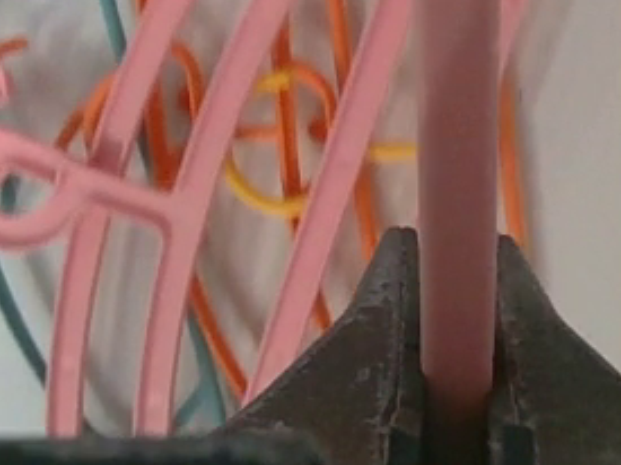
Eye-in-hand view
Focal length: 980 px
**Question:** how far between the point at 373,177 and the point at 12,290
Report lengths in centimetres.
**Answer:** 19.5 cm.

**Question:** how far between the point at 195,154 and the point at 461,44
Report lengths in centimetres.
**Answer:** 34.1 cm.

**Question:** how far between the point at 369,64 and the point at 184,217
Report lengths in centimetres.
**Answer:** 10.2 cm.

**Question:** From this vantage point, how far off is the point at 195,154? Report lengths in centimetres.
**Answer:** 41.2 cm.

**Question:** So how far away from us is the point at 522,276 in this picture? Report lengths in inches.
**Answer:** 4.8 in.

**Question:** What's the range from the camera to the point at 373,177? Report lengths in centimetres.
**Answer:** 41.2 cm.

